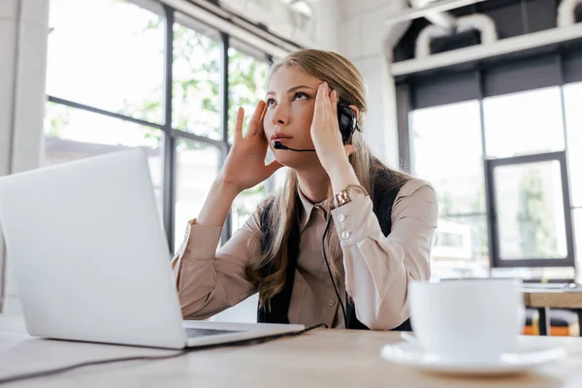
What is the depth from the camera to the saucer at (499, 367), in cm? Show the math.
Edge pixels: (380, 353), (562, 358)
Real size parallel to the image plane ≈ 15.9 cm
Size in pixels = √((562 − 380)² + (358 − 353)²) = 182 px
Focal length ≈ 550 px
Distance from the camera = focal length × real size / size in pixels = 550 × 15.9 / 182 = 48.0 cm
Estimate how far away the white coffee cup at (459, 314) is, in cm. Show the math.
Edge pixels: (410, 317), (524, 317)
Real size parallel to the image plane ≈ 10.2 cm
Size in pixels = 524 − 410 = 114 px
Distance from the camera = focal length × real size / size in pixels = 550 × 10.2 / 114 = 49.2 cm
